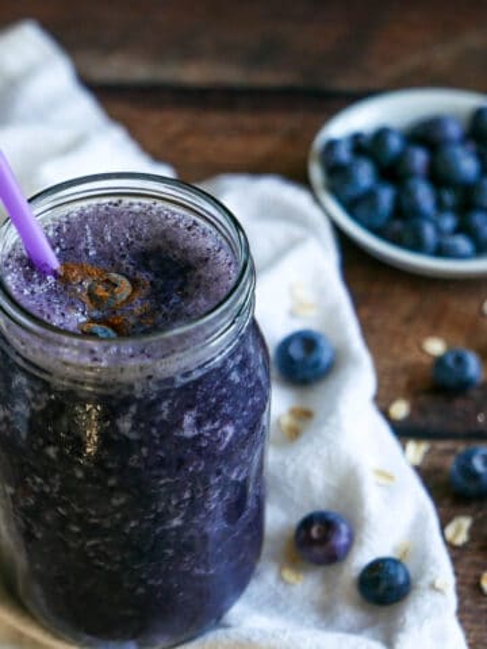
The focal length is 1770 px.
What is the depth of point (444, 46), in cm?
60.4
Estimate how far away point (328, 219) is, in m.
0.532
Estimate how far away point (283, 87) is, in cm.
58.7
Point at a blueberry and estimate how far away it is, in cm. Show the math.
Position in the image: (305, 356)
Endpoints: (276, 365), (332, 346)
Span in the image = √((332 - 276)² + (365 - 346)²) = 59 px
Physical span ≈ 1.6 cm
Depth = focal length · physical span / span in the image = 1770 · 1.6 / 59 = 48.0 cm
